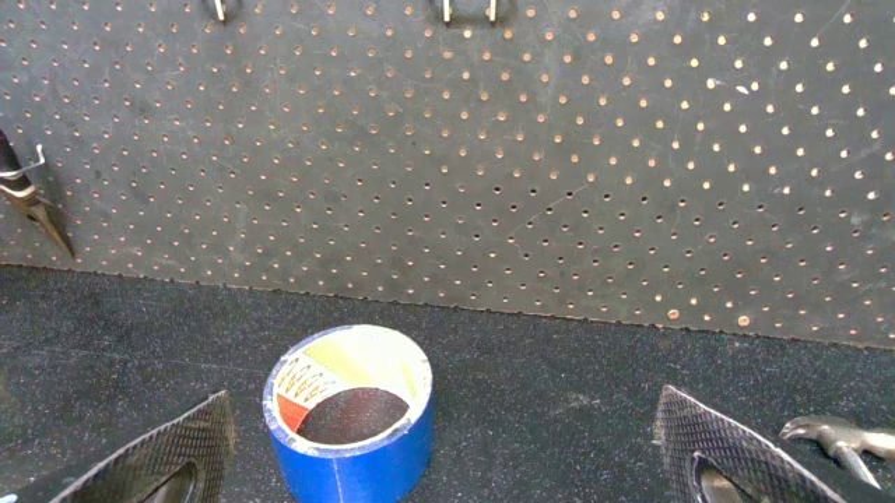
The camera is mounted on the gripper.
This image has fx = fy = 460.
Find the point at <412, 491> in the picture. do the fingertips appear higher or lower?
higher
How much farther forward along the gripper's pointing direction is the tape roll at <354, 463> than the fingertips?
6.4 centimetres
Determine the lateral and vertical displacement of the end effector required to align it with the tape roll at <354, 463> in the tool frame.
4.3 centimetres to the left; 10.8 centimetres down
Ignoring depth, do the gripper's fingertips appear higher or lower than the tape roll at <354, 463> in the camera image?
higher
